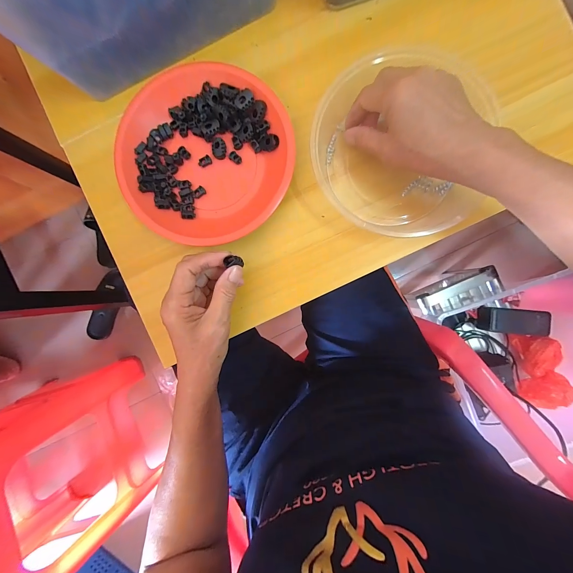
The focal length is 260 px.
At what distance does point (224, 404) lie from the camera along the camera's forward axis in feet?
1.36

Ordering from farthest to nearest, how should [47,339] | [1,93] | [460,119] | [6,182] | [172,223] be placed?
[47,339], [6,182], [1,93], [172,223], [460,119]

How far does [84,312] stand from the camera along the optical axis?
83.7cm

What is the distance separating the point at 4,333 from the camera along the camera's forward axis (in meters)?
0.85

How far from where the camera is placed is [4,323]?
84.3 cm

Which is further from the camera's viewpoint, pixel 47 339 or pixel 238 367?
pixel 47 339

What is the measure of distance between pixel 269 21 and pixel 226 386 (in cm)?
49.5

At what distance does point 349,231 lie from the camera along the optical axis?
30.5 centimetres

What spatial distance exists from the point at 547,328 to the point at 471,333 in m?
0.14

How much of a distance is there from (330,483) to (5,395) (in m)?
1.17

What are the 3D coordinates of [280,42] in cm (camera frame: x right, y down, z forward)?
(-0.7, -29.0, 31.1)

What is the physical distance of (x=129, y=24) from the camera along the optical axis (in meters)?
0.26

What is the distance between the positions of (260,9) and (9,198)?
815 mm

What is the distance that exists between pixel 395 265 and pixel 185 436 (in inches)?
28.33

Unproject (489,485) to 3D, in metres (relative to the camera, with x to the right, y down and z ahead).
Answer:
(0.184, 0.180, 0.237)

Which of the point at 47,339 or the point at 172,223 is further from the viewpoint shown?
the point at 47,339

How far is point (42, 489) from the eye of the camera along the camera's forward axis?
2.551ft

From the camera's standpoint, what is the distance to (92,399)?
705 millimetres

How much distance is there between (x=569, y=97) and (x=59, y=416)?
1.06m

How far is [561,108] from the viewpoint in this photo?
29.4cm

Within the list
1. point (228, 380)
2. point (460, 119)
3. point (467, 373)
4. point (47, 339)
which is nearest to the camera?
point (460, 119)

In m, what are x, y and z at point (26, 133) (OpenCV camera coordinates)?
(-0.527, -0.311, 0.531)

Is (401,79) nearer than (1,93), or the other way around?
(401,79)
